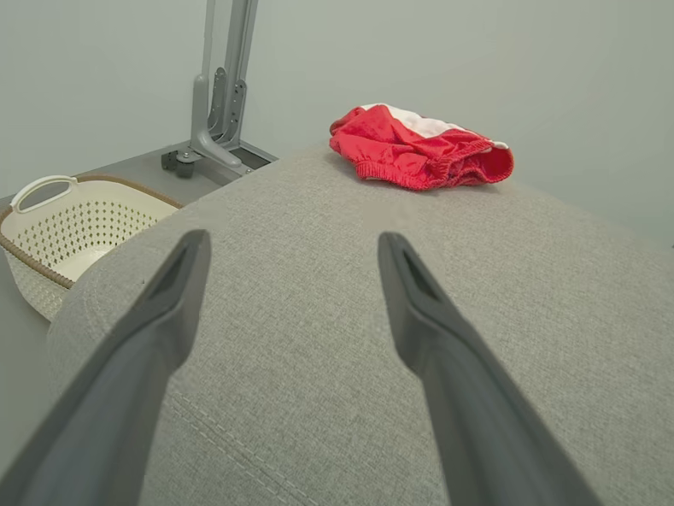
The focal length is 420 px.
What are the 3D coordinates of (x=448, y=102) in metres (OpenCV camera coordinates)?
(0.221, -0.301, 0.840)

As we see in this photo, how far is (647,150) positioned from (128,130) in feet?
3.179

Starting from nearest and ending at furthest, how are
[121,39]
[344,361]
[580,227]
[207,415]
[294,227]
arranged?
[207,415], [344,361], [294,227], [580,227], [121,39]

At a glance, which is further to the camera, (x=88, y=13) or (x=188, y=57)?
(x=188, y=57)

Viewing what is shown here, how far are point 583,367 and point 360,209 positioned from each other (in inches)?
7.91

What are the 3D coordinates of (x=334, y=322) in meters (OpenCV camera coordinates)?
(-0.002, 0.045, 0.277)

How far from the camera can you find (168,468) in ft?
0.752

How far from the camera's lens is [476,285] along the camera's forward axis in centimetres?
33.5

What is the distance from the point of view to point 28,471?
0.051m

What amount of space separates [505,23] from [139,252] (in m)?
0.747

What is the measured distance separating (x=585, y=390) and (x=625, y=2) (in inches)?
26.57

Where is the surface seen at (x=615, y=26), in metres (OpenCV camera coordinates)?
(0.442, -0.360, 0.681)

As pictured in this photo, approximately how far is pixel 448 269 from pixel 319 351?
0.137m

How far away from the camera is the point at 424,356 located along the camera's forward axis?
8.1 centimetres

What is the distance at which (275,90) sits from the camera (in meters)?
1.000

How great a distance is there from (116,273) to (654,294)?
1.432ft

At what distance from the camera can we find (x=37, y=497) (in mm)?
49

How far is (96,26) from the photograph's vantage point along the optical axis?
65.4 cm

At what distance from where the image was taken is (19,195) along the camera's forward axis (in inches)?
22.56

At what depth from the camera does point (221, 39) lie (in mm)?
919

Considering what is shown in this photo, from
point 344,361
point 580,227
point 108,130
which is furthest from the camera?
point 108,130

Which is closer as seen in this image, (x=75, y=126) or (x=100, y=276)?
(x=100, y=276)
